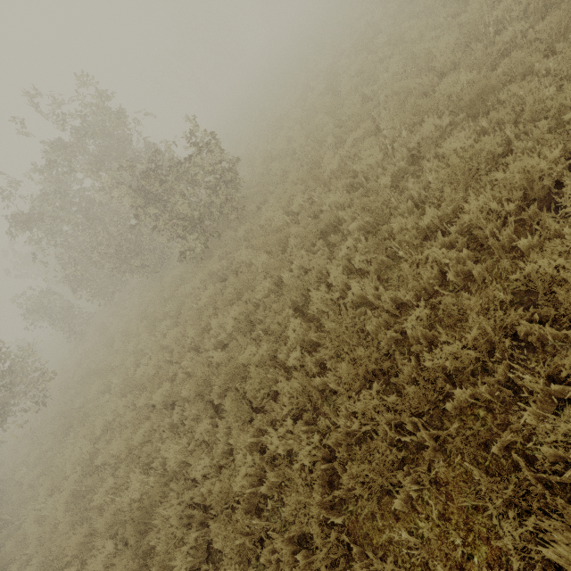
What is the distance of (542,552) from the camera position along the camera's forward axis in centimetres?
225

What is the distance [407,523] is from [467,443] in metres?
1.06

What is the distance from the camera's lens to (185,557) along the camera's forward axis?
414cm

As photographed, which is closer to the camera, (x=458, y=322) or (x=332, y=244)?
(x=458, y=322)

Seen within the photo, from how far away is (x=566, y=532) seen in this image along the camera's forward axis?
2.14 meters

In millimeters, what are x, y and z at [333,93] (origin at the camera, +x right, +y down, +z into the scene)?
(1878, -7566, 11234)

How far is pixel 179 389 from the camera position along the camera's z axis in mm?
6641

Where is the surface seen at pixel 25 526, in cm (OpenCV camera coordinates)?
(-766, 711, 841)

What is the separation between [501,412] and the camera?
2.96 metres

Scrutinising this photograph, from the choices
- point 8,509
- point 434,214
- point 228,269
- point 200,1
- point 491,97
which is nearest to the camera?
point 434,214

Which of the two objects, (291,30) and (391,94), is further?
(291,30)

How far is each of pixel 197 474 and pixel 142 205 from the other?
8057 millimetres

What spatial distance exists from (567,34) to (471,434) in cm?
653

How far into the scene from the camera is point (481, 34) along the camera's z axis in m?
6.22

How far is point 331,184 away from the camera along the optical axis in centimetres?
749

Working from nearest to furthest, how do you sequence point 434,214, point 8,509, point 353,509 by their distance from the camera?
point 353,509
point 434,214
point 8,509

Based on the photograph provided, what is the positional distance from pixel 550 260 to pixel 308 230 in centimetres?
452

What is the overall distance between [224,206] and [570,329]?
931 centimetres

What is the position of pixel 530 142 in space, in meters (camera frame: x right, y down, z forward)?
(3.47, -2.03, 4.05)

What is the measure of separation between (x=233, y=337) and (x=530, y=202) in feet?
20.2

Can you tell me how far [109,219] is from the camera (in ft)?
42.7

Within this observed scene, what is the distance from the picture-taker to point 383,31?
1075cm

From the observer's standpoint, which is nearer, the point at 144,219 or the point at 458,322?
the point at 458,322
